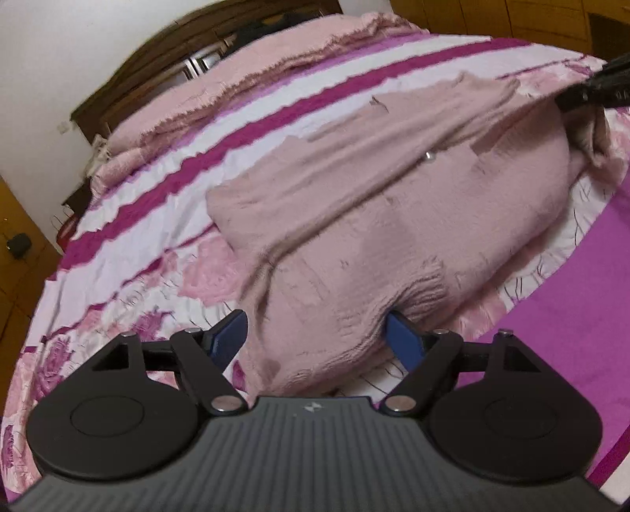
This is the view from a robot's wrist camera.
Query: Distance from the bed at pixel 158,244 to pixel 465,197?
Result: approximately 375 mm
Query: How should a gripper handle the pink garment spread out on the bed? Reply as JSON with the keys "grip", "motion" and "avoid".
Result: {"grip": "pinch a loose edge or fold of the fabric", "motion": "lift slowly and smooth it flat before folding", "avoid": "pulling hard on the fabric or catching the bedding underneath"}
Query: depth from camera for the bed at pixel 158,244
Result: approximately 368 mm
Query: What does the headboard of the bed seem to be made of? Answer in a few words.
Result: Dark brown wood
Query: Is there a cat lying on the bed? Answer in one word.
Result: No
